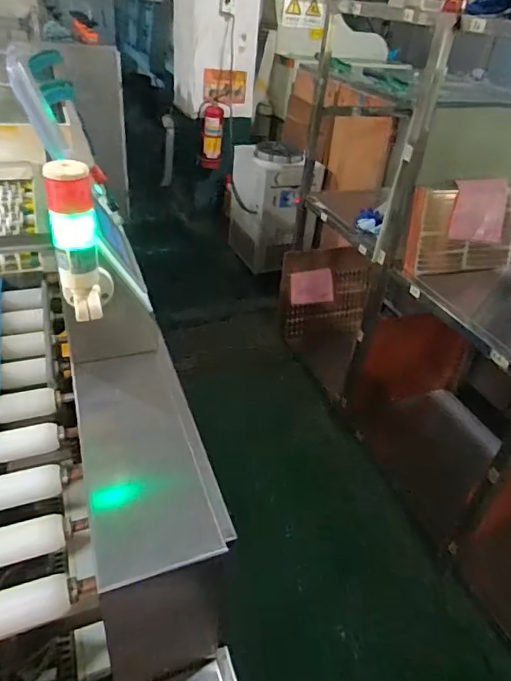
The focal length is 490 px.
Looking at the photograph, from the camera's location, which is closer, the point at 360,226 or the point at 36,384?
the point at 36,384

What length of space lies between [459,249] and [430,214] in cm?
16.0

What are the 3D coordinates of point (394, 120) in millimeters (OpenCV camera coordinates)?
(654, -1039, 2226)

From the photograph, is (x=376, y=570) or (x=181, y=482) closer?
(x=181, y=482)

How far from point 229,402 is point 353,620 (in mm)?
1341

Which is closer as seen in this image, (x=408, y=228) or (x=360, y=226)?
(x=408, y=228)

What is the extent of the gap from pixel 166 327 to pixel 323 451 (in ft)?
4.270

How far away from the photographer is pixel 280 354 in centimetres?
258.8

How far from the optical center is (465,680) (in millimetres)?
1434

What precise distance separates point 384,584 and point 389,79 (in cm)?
212.7

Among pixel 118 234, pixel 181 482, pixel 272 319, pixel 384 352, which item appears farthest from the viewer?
pixel 272 319

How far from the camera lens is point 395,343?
218.9cm

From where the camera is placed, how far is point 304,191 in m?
2.086

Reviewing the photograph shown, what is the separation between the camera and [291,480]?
187.5cm

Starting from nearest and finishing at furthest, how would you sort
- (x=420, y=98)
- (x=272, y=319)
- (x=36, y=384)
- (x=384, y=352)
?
(x=36, y=384) → (x=420, y=98) → (x=384, y=352) → (x=272, y=319)

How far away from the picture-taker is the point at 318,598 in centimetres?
166.9

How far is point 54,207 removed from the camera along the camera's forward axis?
1.813 ft

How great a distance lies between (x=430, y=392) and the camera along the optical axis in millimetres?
2293

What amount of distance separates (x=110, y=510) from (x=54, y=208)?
359 mm

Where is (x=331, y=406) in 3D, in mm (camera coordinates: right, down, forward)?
(333, 289, 2149)

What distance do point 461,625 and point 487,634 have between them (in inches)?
2.90

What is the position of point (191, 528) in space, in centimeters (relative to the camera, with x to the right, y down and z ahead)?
(-7.4, 21.8, 57.9)

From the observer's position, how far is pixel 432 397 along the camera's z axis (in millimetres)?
2288
